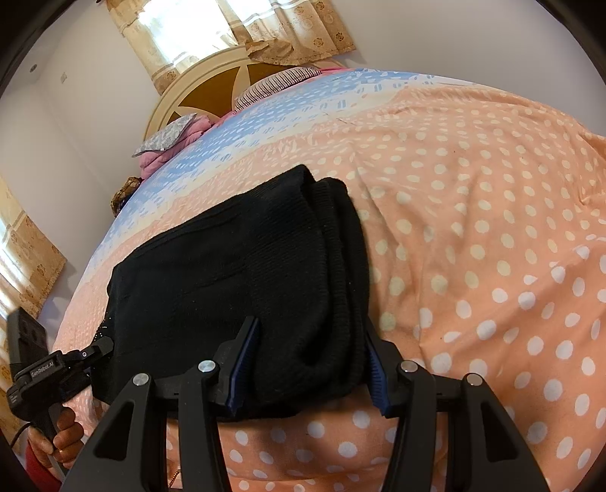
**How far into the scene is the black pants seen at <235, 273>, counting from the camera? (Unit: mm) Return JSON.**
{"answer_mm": 126}

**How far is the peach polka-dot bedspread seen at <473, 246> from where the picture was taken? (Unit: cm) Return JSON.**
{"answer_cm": 10.5}

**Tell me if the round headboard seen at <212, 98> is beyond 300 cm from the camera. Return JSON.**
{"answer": false}

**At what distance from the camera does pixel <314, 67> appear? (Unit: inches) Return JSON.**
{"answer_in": 49.7}

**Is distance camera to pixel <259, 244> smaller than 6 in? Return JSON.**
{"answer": true}

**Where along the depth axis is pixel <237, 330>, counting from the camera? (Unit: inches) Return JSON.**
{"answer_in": 4.4}

